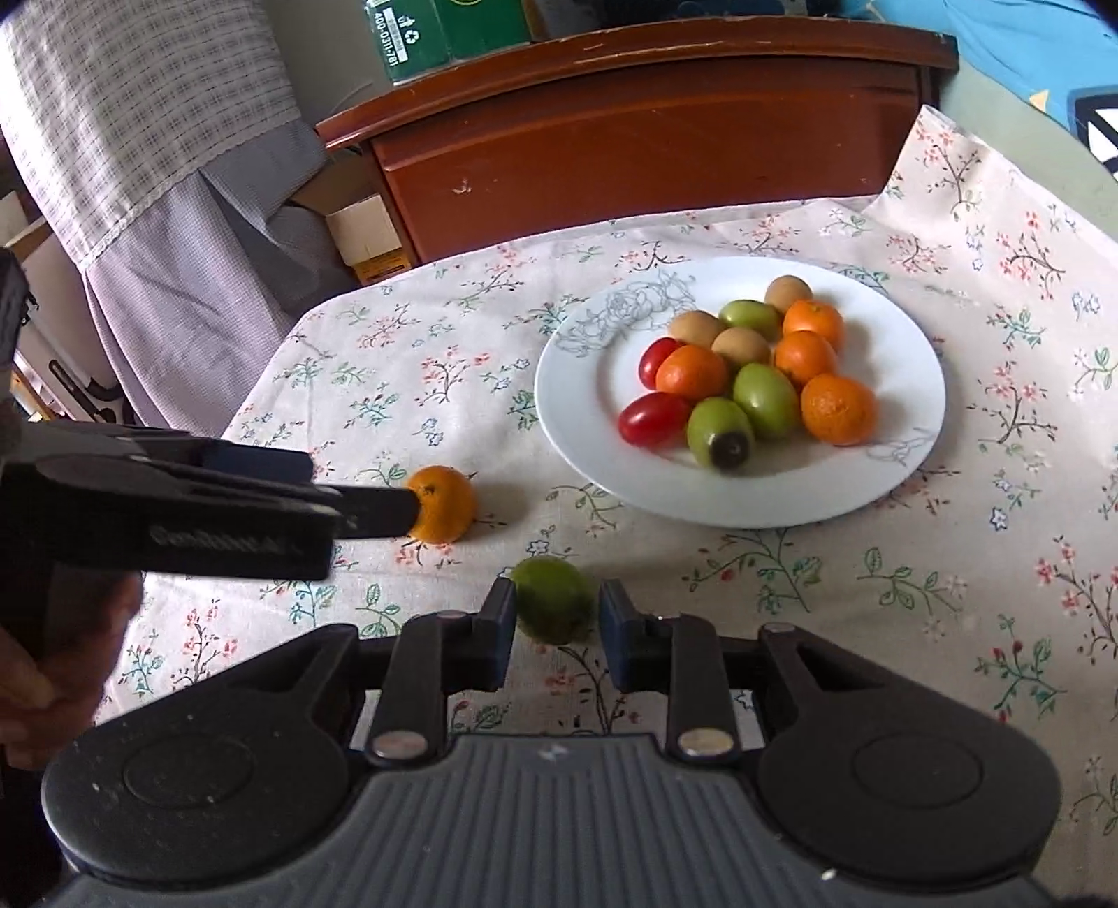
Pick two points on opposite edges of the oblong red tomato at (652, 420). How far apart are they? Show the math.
Physical size: about 2.4 cm
Edge pixels: (644, 446), (662, 392)
Apparent size = sqrt((662 - 644)^2 + (446 - 392)^2) = 57 px
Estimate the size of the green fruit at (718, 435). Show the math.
Physical size: about 2.5 cm
Edge pixels: (692, 453), (746, 417)
Apparent size = sqrt((746 - 692)^2 + (453 - 417)^2) = 65 px
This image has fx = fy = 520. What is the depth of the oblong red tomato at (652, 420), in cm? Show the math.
Depth = focal length * physical size / apparent size = 520 * 2.4 / 57 = 21.9 cm
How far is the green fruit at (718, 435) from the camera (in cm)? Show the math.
Depth = focal length * physical size / apparent size = 520 * 2.5 / 65 = 20.0 cm
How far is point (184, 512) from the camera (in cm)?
9.9
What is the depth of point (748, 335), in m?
0.223
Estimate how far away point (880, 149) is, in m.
0.286
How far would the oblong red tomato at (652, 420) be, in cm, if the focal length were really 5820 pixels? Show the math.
Depth = focal length * physical size / apparent size = 5820 * 2.4 / 57 = 245.1 cm
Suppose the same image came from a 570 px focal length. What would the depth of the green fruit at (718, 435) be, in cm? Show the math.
Depth = focal length * physical size / apparent size = 570 * 2.5 / 65 = 21.9 cm
